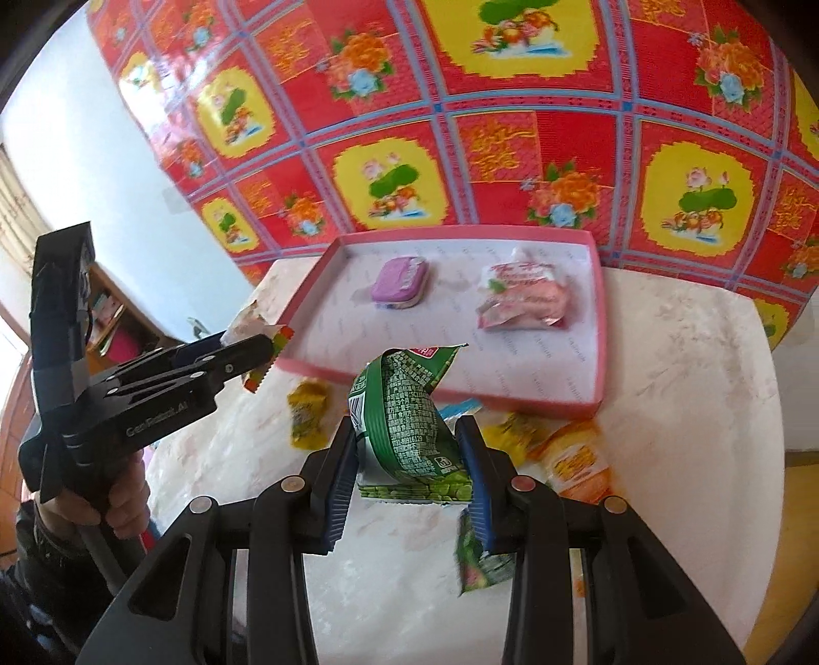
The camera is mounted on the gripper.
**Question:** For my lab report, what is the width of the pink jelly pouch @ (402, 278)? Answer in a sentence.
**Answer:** To grasp the pink jelly pouch @ (402, 278), the gripper must open about 4.8 cm.

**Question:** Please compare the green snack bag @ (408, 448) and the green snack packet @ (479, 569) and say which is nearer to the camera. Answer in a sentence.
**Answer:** Of the green snack bag @ (408, 448) and the green snack packet @ (479, 569), the lower depth value goes to the green snack bag.

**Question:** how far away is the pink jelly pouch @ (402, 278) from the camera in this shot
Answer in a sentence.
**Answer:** The pink jelly pouch @ (402, 278) lies at roughly 29.1 cm from the camera.

